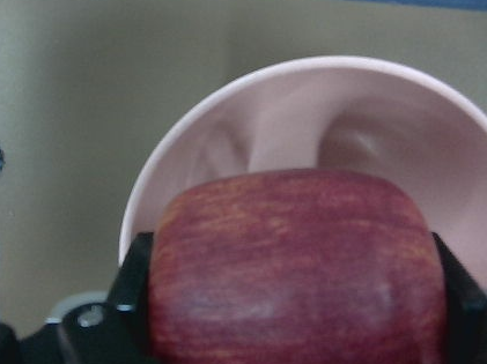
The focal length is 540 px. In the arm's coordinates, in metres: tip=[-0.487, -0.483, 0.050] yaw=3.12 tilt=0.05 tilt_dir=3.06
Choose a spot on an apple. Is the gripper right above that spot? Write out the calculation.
Apple: pixel (297, 292)
Where the gripper would land: (285, 259)
Error right in the image ≈ -0.002 m
Error up in the image ≈ 0.015 m (as if seen from straight overhead; perspective puts the point's pixel below the landing spot)
Image right, in the arm's axes = (cos(yaw), sin(yaw)) = (cos(3.12), sin(3.12)) = (-1.000, 0.022)
Image up, in the arm's axes = (-sin(yaw), cos(yaw)) = (-0.022, -1.000)
Move = error right × image right + error up × image up = -0.002 × (-1.000, 0.022) + 0.015 × (-0.022, -1.000) = (0.002, -0.015) m
Target = tip + move = (-0.487, -0.483) + (0.002, -0.015) = (-0.485, -0.498) m
Distance to move = √(0.002² + (-0.015)²) = 0.015 m
Lined up (within 0.02 m)? 0.015 < 0.02, so yes
